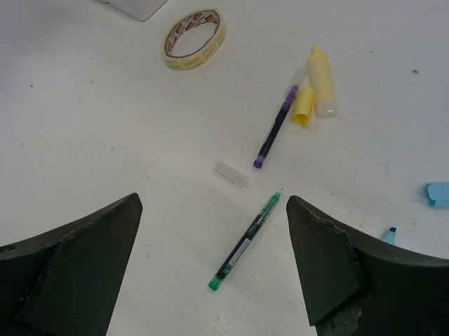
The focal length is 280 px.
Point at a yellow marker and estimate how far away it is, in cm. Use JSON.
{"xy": [318, 64], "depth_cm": 32.7}
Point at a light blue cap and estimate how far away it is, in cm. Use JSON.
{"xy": [437, 192], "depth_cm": 25.0}
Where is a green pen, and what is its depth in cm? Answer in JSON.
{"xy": [229, 262], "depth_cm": 26.5}
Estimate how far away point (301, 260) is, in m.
0.125
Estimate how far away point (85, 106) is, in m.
0.385
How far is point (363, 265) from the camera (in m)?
0.070
